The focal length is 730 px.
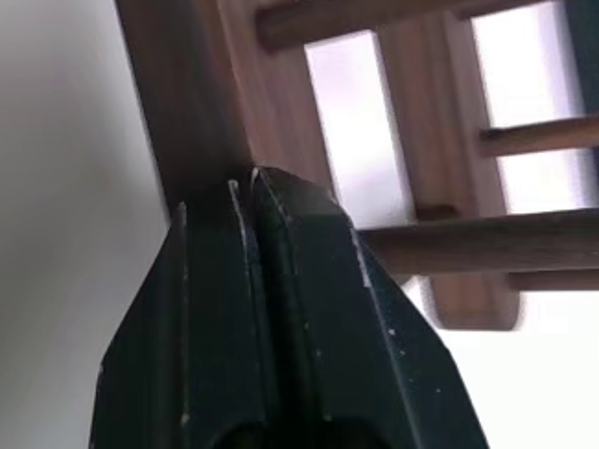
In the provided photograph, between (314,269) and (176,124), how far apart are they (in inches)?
1.53

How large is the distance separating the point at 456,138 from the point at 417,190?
17mm

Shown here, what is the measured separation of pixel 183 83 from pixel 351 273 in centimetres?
4.1

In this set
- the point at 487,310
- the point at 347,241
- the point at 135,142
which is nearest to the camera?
the point at 347,241

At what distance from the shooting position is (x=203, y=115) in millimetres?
98

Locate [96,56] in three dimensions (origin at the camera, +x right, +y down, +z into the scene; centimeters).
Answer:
(-3.1, -2.6, 10.6)

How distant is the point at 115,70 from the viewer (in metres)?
0.110

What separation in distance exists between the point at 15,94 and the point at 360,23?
0.049 meters

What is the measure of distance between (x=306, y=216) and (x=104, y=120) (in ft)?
0.150

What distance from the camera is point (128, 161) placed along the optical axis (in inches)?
4.36

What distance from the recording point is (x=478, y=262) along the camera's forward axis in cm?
10.5

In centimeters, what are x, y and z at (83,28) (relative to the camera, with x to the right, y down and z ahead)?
(-3.2, -3.0, 10.4)

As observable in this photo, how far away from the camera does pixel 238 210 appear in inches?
3.21

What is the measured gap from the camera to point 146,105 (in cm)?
10.1

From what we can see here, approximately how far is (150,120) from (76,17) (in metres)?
0.020

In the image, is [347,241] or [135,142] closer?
[347,241]

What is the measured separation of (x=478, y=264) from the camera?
0.345ft

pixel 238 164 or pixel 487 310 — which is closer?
pixel 238 164

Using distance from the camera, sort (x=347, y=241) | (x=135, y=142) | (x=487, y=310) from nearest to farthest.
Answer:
(x=347, y=241), (x=135, y=142), (x=487, y=310)

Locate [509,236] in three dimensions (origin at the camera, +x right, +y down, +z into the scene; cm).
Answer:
(2.7, 0.1, 10.2)

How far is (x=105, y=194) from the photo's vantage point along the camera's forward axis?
0.106m

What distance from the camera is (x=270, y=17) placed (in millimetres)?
103
